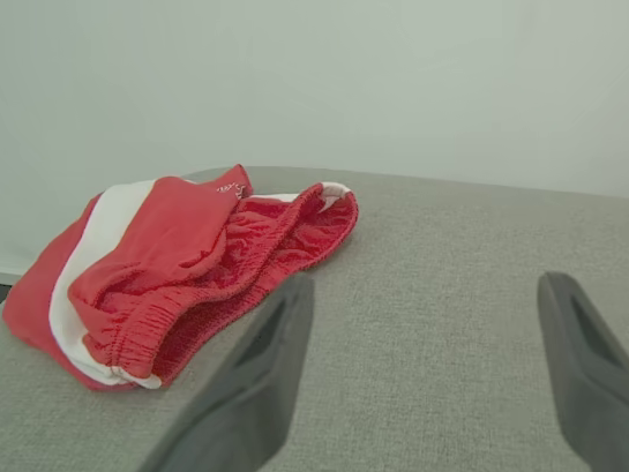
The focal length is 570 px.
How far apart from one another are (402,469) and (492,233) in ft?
0.700

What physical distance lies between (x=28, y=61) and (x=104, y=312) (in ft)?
1.979

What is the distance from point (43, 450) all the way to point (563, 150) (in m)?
0.586

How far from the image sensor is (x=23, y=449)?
265 millimetres

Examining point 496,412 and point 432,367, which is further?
point 432,367

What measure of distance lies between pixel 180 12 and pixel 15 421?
0.530 meters

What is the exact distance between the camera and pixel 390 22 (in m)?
0.625

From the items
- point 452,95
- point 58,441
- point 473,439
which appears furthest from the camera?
point 452,95

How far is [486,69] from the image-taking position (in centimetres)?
61.6

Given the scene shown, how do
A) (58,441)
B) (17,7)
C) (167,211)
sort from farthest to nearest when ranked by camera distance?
1. (17,7)
2. (167,211)
3. (58,441)

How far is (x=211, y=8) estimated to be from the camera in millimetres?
674

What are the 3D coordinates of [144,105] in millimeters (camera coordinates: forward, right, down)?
(743, -204, -160)

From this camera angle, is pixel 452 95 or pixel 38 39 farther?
pixel 38 39

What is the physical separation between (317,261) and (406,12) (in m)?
0.381

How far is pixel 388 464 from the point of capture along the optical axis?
0.756ft

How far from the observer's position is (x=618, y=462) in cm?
6.5

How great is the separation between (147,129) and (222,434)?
0.727m

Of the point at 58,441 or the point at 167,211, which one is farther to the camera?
the point at 167,211

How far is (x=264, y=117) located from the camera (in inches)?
27.92

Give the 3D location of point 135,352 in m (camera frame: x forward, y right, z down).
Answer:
(0.257, -0.077, 0.051)

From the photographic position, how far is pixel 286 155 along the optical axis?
2.366 feet

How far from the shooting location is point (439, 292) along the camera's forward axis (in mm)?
328

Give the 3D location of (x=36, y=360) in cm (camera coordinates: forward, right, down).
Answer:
(32.0, -14.6, 6.7)
